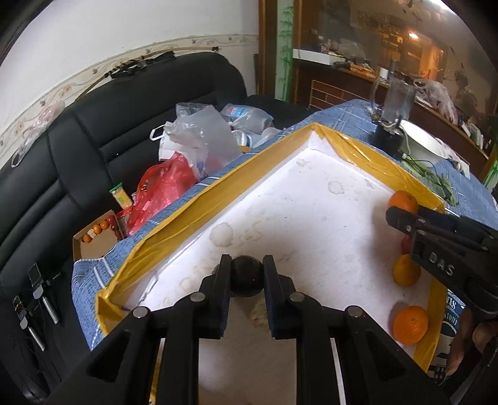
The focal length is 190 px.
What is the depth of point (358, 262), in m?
0.154
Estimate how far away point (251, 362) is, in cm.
10.4
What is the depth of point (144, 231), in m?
0.170
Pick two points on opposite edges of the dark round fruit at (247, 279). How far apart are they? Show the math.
True size: about 2.6 cm
Opposite edges: (247, 255), (247, 297)
Apparent size = 297 - 255 = 42 px
